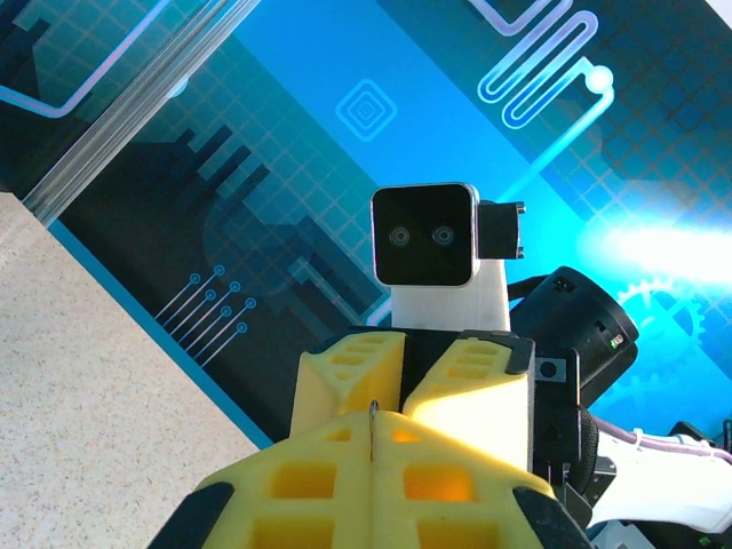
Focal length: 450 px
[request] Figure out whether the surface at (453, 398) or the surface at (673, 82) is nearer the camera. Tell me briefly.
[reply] Should be the surface at (453, 398).
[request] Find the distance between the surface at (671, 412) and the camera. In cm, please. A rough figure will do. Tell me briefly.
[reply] It's about 70cm away.
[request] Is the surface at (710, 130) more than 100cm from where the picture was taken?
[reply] no
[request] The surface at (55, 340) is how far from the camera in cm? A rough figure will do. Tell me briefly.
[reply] It's roughly 51cm from the lens.
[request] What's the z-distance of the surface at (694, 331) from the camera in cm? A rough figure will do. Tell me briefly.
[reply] The surface at (694, 331) sits about 69cm away.
